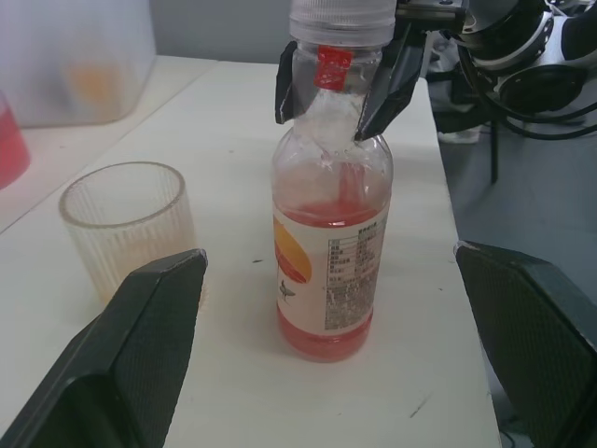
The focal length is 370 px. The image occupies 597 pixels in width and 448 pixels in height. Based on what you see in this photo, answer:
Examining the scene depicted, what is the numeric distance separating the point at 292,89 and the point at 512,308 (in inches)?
5.10

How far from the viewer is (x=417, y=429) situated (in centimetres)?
19.6

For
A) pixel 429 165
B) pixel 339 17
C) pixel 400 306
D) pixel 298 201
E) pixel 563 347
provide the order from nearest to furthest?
pixel 563 347 → pixel 339 17 → pixel 298 201 → pixel 400 306 → pixel 429 165

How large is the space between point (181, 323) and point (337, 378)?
0.532 feet

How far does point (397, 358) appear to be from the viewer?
228mm

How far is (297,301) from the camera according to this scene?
20.4 centimetres

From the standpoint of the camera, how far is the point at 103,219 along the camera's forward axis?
223mm

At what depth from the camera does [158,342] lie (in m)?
0.068

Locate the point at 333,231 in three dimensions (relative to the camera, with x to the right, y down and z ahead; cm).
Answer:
(1.7, 0.3, 17.4)

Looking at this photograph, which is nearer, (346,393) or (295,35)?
(295,35)

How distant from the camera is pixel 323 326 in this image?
0.687 ft

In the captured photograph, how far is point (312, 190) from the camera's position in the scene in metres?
0.167

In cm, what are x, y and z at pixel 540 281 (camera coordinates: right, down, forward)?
(4.6, 1.1, 6.9)

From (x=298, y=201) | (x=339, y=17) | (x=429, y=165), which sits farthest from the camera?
(x=429, y=165)

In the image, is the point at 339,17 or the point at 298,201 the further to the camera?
the point at 298,201

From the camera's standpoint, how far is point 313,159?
0.163 meters

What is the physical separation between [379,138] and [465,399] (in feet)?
0.512

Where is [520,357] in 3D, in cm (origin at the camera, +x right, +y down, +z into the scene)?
(4.4, 2.6, 7.1)

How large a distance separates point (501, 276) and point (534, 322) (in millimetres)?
13

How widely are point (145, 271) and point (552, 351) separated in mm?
79

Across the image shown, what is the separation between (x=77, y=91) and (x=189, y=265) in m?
0.467

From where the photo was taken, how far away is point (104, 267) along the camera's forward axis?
0.669 feet

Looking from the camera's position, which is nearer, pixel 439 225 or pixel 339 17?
pixel 339 17
